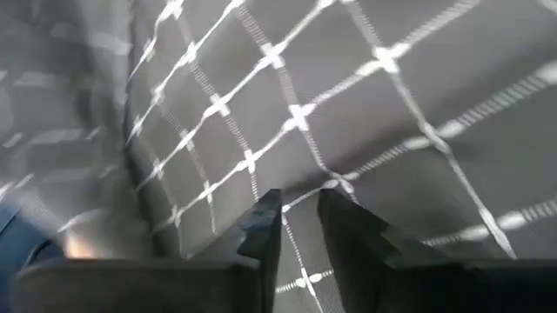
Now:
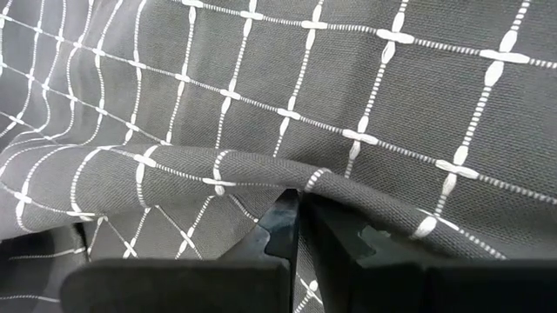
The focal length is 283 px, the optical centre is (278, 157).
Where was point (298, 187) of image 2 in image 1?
moved
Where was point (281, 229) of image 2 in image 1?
on the gripper
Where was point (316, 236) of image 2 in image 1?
on the gripper
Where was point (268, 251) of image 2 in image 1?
on the gripper
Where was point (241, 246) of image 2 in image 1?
on the gripper
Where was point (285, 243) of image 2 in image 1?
on the gripper
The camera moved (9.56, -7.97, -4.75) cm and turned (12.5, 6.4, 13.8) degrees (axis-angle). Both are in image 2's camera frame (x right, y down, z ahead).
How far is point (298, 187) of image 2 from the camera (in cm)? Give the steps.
Same point in image 1: it moved, so can't triangulate
Depth ≈ 9.7 cm
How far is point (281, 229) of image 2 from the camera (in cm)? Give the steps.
Same point in image 1: it moves with the camera, so can't triangulate
Depth ≈ 7.1 cm
